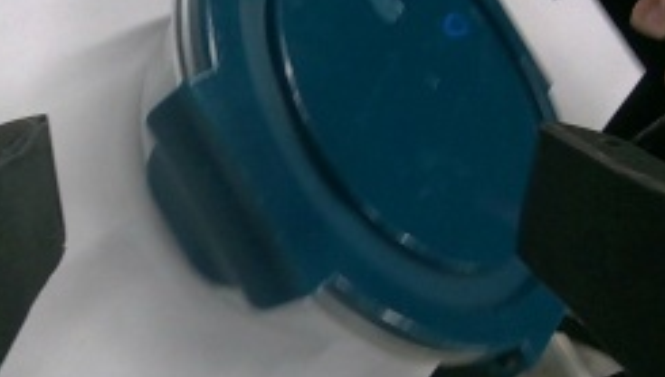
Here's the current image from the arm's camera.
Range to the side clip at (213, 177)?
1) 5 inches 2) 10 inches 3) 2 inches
1
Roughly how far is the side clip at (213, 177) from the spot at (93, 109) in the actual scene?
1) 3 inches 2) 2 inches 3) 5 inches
1
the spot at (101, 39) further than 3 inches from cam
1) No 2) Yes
2
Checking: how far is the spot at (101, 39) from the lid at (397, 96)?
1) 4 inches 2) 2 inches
1
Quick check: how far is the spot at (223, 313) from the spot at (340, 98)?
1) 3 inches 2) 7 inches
1
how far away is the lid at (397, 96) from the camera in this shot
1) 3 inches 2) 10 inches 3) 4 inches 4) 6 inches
4
